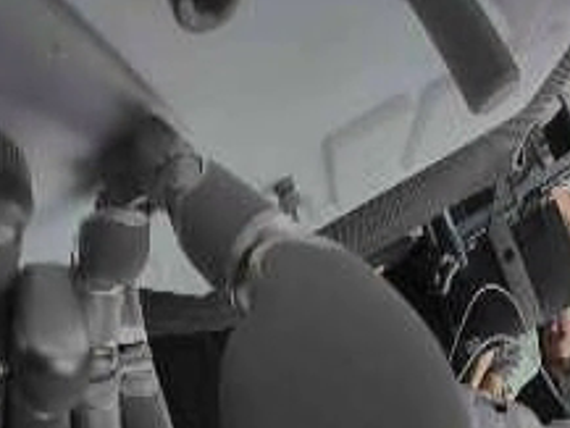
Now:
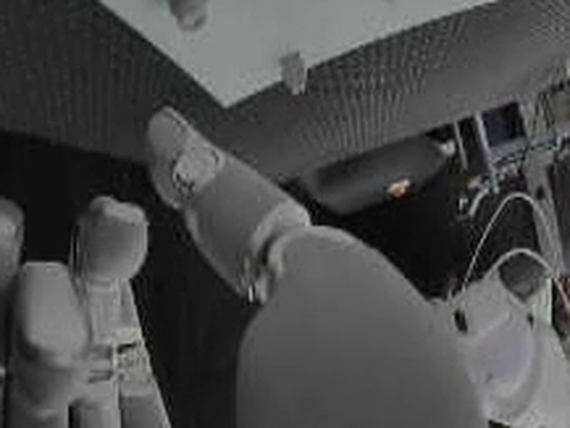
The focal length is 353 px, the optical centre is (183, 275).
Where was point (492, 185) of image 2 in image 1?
[462, 258]
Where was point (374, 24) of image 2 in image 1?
[323, 219]
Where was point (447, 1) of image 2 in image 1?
[388, 183]
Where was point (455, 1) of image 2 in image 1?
[395, 180]
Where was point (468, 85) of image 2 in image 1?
[422, 208]
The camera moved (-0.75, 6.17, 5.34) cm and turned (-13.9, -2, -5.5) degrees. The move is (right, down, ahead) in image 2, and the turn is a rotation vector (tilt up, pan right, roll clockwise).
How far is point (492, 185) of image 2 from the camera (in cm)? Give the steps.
In image 1: (462, 258)
Lens distortion: too large to triangulate
Estimated depth ≈ 95.9 cm
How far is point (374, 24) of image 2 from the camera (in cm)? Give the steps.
In image 1: (323, 219)
Lens distortion: too large to triangulate
Estimated depth ≈ 23.6 cm
